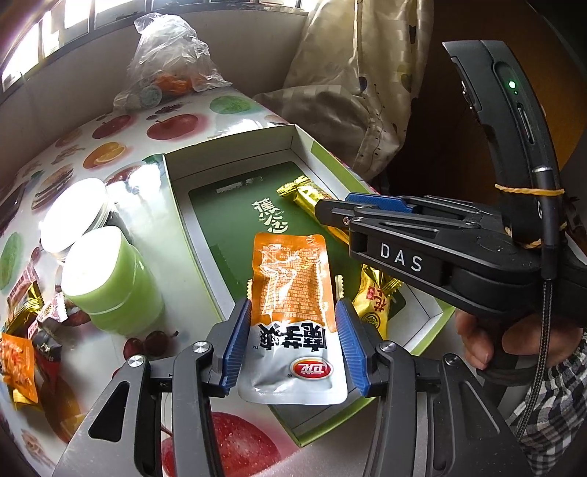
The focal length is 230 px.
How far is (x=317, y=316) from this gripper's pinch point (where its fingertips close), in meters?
0.02

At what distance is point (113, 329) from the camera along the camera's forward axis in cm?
10.1

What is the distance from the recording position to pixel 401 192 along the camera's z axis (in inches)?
31.47

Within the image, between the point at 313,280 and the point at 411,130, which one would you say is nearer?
the point at 313,280

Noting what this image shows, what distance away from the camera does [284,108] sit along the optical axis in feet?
1.68

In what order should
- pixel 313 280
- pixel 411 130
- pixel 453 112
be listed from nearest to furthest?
pixel 313 280 → pixel 453 112 → pixel 411 130

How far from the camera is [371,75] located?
1.320 feet

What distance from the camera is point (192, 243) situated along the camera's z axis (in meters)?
0.17

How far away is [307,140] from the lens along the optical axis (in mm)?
222

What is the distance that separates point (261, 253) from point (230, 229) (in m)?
0.05

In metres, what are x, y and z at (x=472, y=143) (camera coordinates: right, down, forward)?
(0.607, -0.346, 0.514)

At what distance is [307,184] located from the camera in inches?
7.94

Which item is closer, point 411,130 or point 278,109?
point 278,109

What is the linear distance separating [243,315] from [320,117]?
1.784ft

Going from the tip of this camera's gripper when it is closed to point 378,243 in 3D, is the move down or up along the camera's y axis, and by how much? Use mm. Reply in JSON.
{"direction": "up", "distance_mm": 36}

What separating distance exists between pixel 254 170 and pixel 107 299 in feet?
0.61

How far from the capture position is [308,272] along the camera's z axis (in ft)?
0.45

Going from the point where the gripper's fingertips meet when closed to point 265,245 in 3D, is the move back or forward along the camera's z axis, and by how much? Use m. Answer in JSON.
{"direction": "forward", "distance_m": 0.019}

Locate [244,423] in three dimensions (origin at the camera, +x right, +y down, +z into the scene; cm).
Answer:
(-3.0, 11.3, 10.9)

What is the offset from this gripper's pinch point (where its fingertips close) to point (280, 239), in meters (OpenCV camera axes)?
(-0.007, -0.040, 0.023)

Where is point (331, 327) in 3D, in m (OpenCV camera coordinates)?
(0.022, 0.044, 0.117)

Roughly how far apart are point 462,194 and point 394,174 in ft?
0.92

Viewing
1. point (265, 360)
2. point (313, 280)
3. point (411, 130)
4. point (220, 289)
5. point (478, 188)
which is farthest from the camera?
point (411, 130)

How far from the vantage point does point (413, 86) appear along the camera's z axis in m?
0.41

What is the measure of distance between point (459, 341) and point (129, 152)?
17.25 inches

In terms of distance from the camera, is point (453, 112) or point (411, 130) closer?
point (453, 112)

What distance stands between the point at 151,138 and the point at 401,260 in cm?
33.7
